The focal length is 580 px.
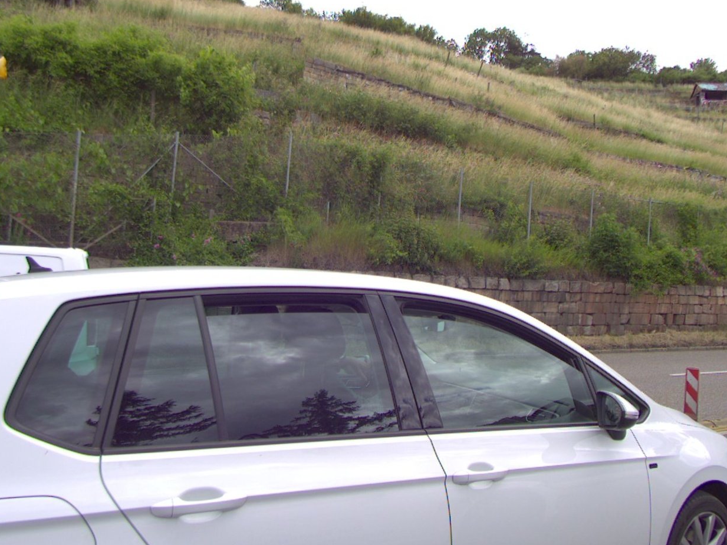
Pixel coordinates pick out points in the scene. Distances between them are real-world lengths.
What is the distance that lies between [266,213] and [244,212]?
55 centimetres

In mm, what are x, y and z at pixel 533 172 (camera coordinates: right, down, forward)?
(5826, -3321, 20735)

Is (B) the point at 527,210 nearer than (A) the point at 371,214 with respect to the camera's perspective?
No

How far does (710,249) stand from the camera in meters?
19.8

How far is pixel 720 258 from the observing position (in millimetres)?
19909

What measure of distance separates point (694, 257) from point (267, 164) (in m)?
13.6

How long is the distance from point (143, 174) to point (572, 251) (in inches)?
458

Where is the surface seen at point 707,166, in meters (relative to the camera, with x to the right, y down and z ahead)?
(19.46, -5.74, 34.82)

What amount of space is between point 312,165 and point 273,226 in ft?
7.29

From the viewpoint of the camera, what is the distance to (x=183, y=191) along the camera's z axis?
12.4 m

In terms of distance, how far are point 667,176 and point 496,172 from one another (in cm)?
1434

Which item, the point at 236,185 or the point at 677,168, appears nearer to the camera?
the point at 236,185

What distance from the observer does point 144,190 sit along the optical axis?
35.9 feet

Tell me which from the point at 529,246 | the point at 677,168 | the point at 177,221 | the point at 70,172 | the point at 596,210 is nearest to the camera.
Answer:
the point at 70,172

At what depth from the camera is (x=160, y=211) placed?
10984mm

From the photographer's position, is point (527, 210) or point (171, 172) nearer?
point (171, 172)

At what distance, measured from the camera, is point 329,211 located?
45.4 ft

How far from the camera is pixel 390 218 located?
47.2 feet

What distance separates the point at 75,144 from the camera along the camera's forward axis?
10.8 m

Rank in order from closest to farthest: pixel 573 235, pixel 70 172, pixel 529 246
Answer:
1. pixel 70 172
2. pixel 529 246
3. pixel 573 235

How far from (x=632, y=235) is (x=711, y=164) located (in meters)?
22.7

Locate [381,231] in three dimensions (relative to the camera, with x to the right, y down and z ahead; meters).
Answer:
(0.40, -0.92, 13.60)

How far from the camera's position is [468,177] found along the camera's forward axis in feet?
59.7
